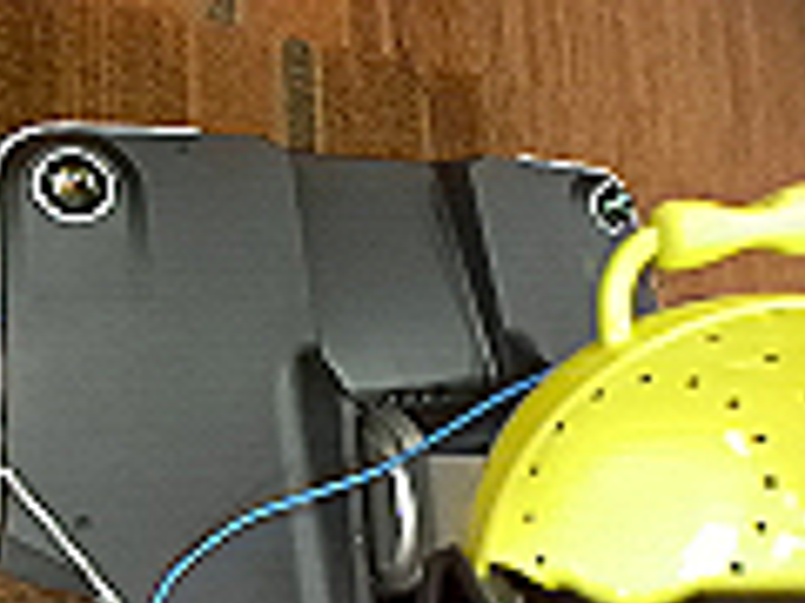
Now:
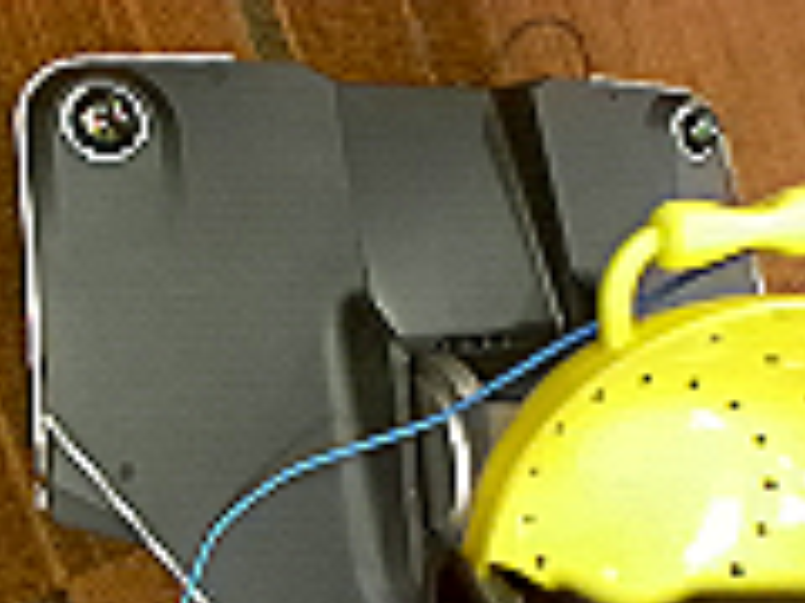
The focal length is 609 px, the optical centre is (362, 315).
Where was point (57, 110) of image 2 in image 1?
moved
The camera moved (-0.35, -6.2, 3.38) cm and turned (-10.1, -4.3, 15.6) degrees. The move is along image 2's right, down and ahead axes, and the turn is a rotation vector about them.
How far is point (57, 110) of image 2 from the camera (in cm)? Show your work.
Match in image 1: it moved, so can't triangulate
Depth: about 39.8 cm
